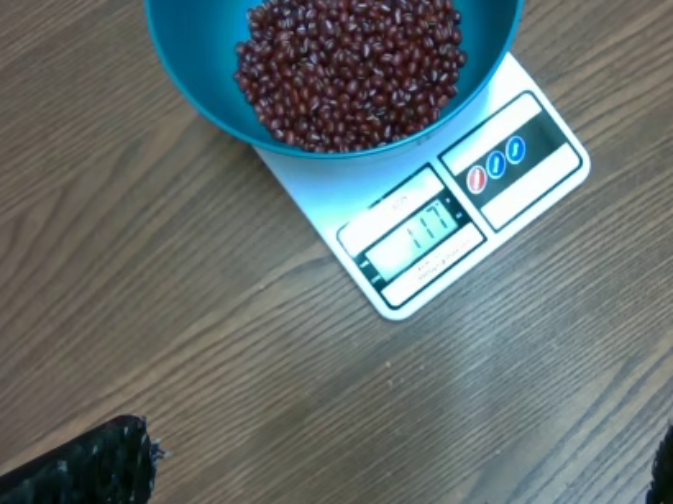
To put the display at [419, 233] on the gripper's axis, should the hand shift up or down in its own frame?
down
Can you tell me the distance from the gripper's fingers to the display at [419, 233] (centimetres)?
approximately 21.3 centimetres
